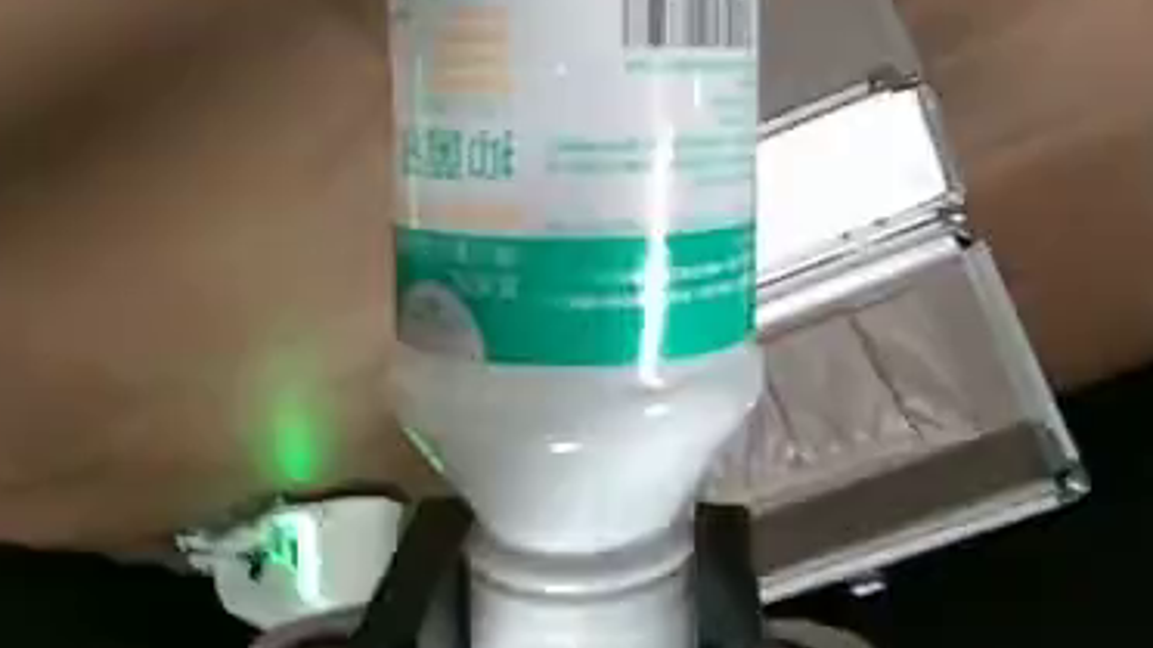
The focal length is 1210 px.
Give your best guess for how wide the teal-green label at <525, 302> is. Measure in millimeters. The span of the teal-green label at <525, 302> from edge to edge is 13 mm.
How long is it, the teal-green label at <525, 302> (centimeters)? The real-world length of the teal-green label at <525, 302> comes to approximately 4.0 cm.
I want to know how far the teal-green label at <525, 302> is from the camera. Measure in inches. Looking through the camera, the teal-green label at <525, 302> is about 5.0 in away.
